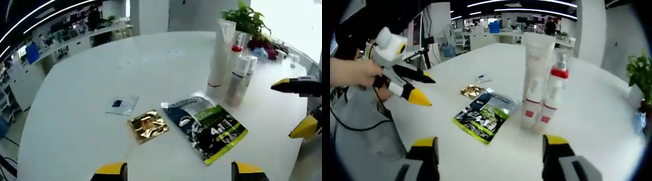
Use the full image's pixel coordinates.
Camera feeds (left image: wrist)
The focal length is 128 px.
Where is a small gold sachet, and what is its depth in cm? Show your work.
Pixel: (147, 126)
Endpoints: (134, 132), (162, 118)
Size in pixels = √((162 - 134)² + (132 - 118)²) = 31 px
True size ≈ 6.2 cm
Depth = focal length × true size / size in pixels = 128 × 6.2 / 31 = 25.6 cm
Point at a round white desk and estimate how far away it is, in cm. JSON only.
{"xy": [79, 135], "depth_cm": 20.6}
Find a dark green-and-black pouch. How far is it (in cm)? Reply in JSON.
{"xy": [207, 127], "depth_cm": 23.5}
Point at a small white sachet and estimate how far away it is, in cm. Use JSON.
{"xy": [121, 105], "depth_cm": 27.7}
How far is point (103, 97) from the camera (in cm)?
29.7
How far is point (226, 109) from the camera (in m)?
0.283
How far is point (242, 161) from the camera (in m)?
0.187
